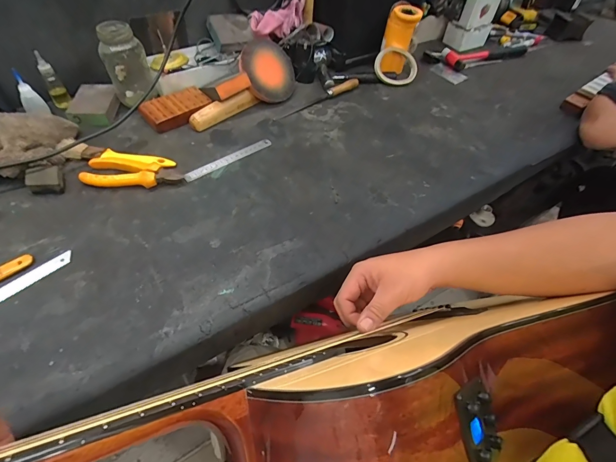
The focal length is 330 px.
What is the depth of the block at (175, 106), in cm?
63.2
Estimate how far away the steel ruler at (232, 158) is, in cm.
58.0
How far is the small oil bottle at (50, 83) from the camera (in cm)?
60.3
